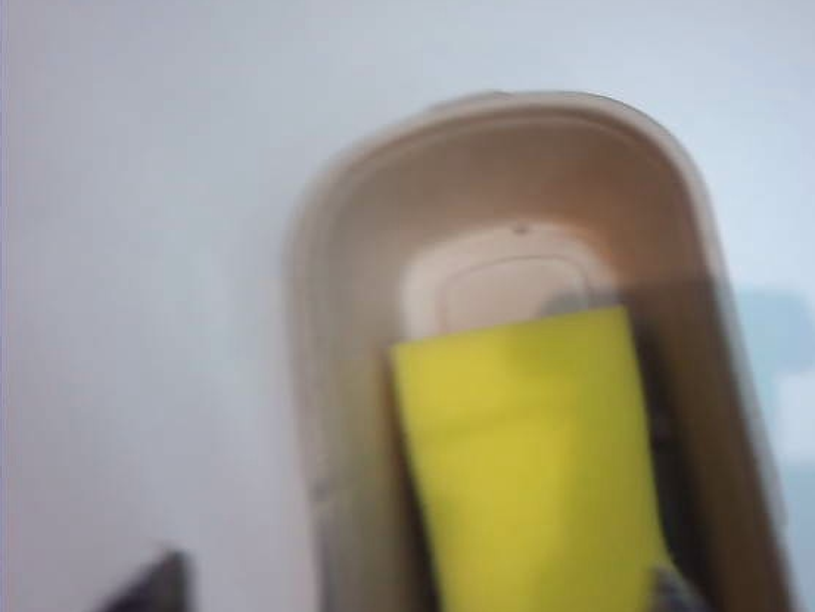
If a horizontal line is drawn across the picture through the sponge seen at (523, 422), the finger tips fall below it.
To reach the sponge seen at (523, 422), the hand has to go right.
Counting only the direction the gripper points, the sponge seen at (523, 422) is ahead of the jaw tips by 77 mm.
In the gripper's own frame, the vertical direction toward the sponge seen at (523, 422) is down.
